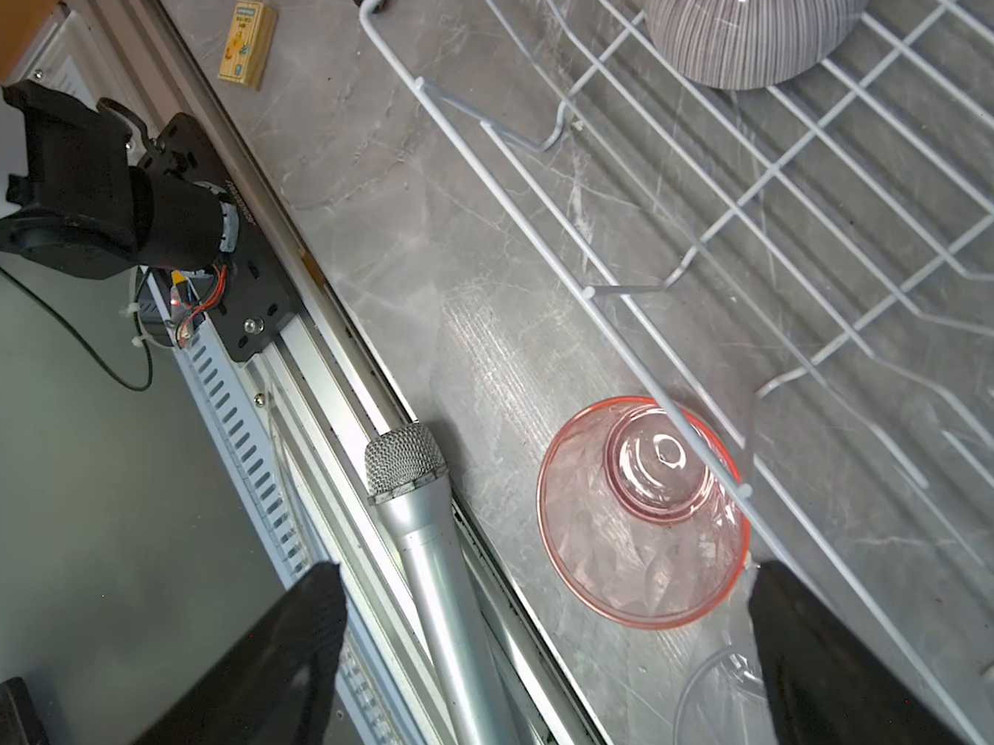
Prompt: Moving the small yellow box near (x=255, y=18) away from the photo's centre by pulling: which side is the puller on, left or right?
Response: left

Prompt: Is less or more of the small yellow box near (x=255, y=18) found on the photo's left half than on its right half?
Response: more

